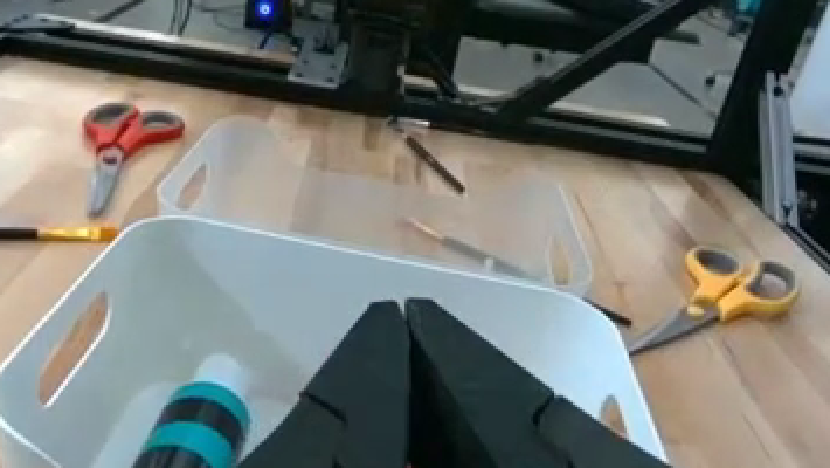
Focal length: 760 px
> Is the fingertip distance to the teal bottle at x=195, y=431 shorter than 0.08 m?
no
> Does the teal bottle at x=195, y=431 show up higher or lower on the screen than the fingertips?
lower
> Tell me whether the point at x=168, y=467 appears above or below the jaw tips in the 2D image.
below
